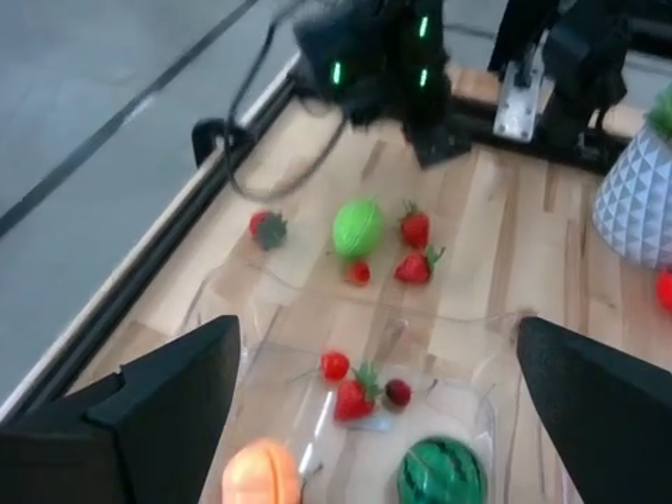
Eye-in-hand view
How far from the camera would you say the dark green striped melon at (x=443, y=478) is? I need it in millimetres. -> 293
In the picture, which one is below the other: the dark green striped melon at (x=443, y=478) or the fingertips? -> the dark green striped melon at (x=443, y=478)
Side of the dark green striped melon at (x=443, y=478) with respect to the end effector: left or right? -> right
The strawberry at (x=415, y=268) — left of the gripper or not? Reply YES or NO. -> NO
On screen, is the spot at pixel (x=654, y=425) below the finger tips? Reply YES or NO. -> YES
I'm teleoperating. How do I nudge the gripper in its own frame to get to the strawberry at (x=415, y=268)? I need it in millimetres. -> 62 right, then 107 down, then 319 forward
